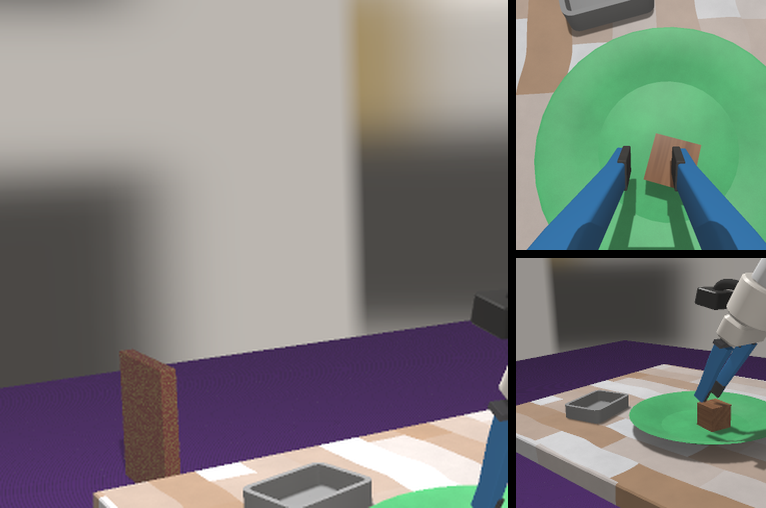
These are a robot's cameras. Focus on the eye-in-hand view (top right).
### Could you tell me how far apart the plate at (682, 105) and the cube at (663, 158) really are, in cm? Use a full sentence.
The straight-line distance between the plate at (682, 105) and the cube at (663, 158) is 6.9 centimeters.

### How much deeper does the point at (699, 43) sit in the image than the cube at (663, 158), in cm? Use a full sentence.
The point at (699, 43) is more remote from the camera than the cube at (663, 158) by 4.2 centimeters.

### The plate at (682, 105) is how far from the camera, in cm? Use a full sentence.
The distance between the lens and the plate at (682, 105) is 18.7 centimeters.

